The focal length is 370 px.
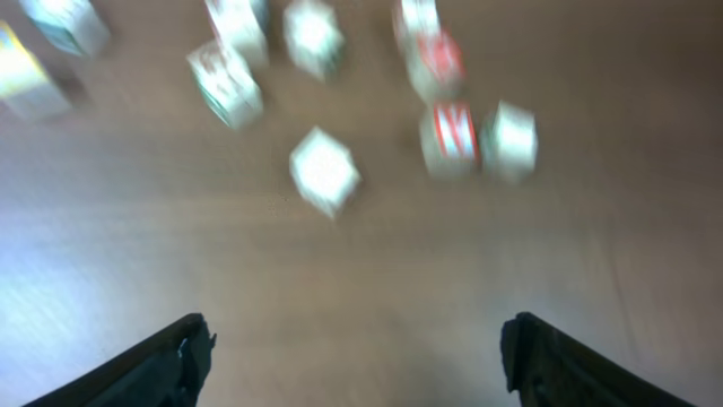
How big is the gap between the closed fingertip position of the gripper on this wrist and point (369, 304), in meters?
0.157

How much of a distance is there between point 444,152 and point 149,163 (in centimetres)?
21.5

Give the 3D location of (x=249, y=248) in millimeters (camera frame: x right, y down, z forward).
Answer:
(-77, 30, 249)

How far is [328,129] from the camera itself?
29.2cm

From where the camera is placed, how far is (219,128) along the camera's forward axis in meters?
0.278

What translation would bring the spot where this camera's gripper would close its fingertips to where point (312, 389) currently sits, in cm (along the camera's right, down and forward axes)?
(-2.9, 8.0, 12.9)

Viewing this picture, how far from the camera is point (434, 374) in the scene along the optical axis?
0.783 ft

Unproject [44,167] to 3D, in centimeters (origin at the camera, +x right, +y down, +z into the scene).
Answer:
(-21.5, -2.5, 24.6)

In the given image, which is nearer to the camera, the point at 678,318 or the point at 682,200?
the point at 678,318

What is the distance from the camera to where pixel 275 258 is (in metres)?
0.249

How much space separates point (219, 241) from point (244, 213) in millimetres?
25

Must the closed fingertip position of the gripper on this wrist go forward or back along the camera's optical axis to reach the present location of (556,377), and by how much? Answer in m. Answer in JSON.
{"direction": "back", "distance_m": 0.020}

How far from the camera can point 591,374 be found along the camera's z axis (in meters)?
0.064

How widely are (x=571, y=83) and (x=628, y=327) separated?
0.225 metres

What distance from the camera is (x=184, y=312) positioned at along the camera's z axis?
0.228 meters

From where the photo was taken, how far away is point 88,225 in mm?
238

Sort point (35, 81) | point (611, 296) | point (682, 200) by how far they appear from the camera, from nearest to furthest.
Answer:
point (35, 81), point (611, 296), point (682, 200)

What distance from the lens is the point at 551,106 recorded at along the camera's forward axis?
1.109ft

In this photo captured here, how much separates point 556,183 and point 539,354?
10.39 inches

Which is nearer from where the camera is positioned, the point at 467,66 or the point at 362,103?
the point at 362,103

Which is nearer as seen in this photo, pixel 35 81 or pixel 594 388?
pixel 594 388

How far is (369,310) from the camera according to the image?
0.811 feet

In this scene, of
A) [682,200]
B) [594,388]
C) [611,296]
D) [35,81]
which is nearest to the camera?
[594,388]

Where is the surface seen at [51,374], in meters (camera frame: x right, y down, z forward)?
(-0.176, 0.097, 0.206)

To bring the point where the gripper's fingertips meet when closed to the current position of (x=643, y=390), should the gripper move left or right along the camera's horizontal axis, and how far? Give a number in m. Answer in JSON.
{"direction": "right", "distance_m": 0.046}

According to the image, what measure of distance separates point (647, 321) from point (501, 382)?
13.3 cm

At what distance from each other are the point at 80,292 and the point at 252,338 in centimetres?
10.9
